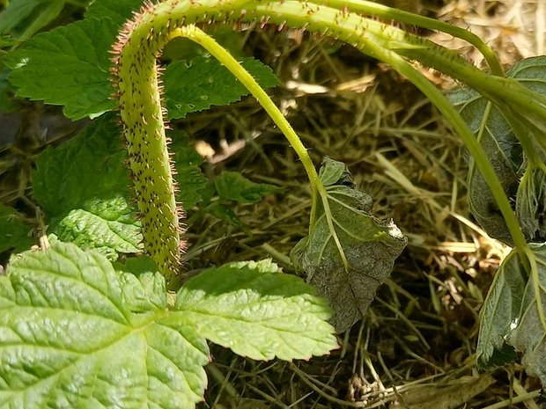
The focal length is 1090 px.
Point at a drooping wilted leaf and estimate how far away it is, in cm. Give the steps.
Pixel: (346, 246)
Opposite edges: (340, 162), (352, 323)
Size in the image = √((352 − 340)² + (323 − 162)²) = 161 px
Actual size ≈ 3.5 cm
Depth = focal length × actual size ÷ size in the image = 1090 × 3.5 ÷ 161 = 23.7 cm
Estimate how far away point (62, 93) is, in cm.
24.7
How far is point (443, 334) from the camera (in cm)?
29.0
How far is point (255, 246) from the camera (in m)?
0.306
